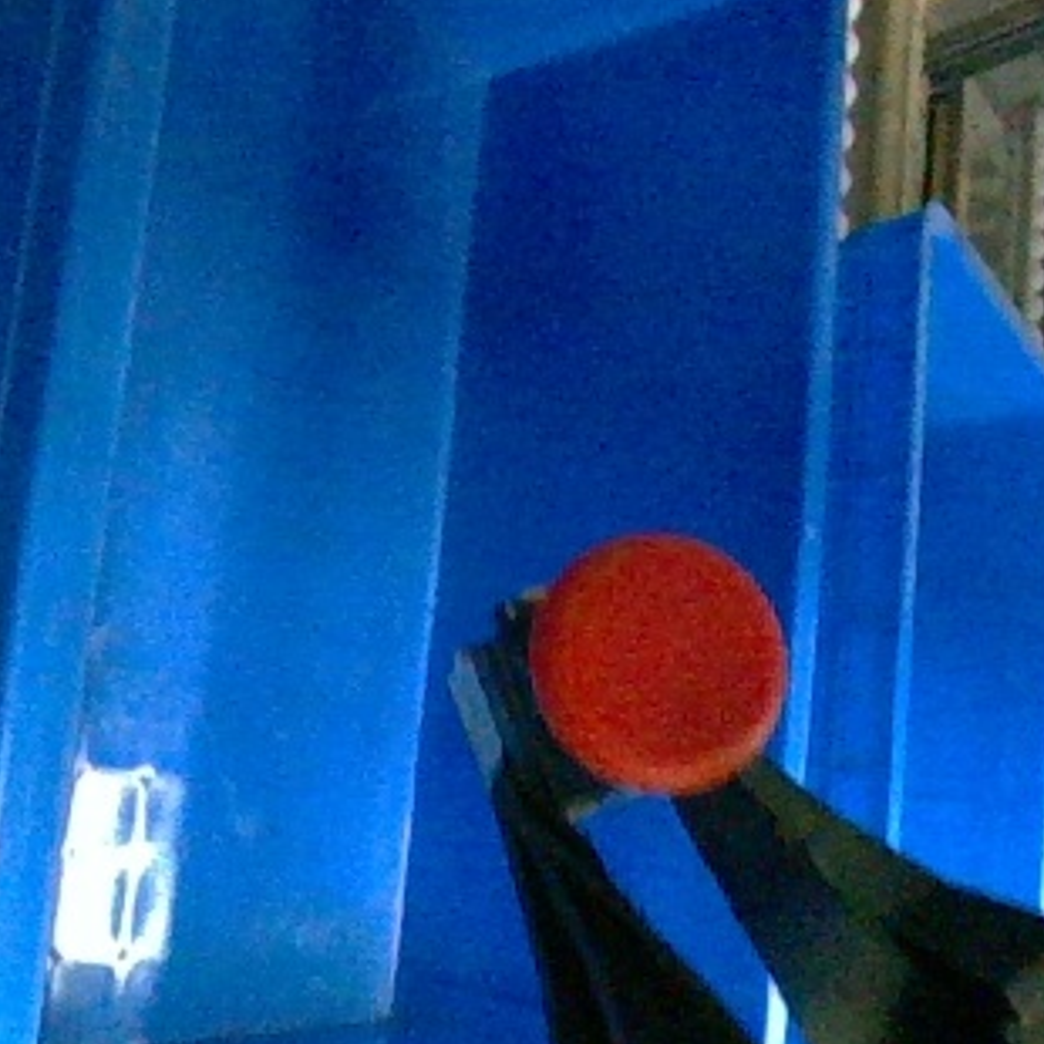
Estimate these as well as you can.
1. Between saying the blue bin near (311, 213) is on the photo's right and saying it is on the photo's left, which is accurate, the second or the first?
The second
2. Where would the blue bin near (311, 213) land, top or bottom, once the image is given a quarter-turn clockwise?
Top
